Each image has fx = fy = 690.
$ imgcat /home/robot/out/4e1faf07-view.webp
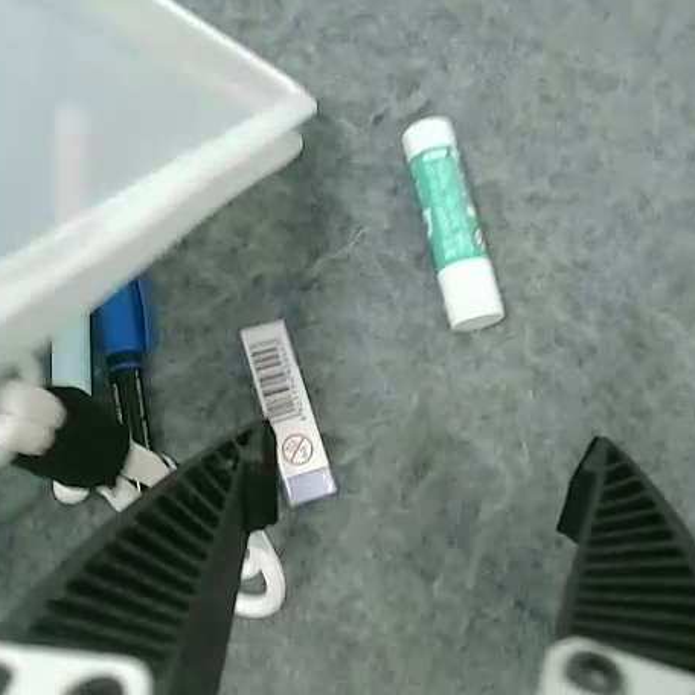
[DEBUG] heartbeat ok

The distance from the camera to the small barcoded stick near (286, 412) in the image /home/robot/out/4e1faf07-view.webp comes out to 0.23 m.
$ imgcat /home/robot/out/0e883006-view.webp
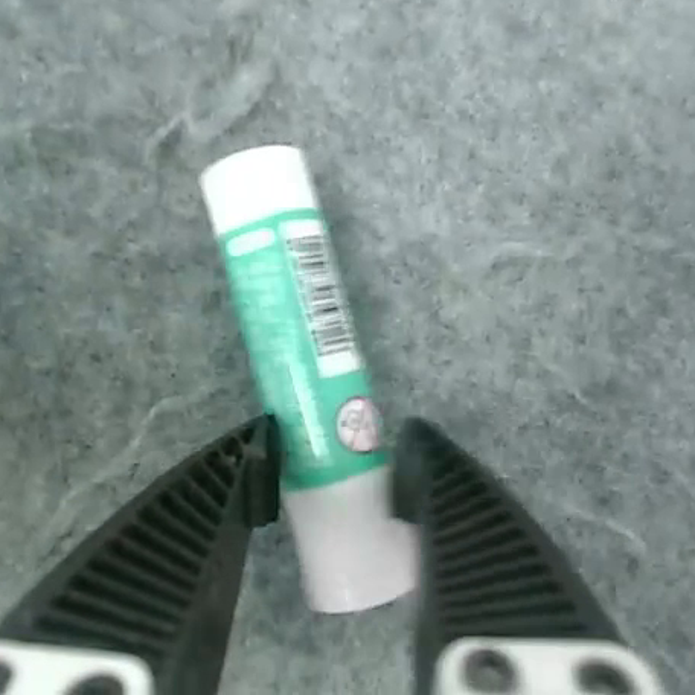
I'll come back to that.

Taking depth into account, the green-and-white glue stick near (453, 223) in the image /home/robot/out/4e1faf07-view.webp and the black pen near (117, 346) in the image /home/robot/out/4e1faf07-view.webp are 0.13 m apart.
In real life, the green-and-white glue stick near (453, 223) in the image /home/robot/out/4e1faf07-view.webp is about 0.09 m long.
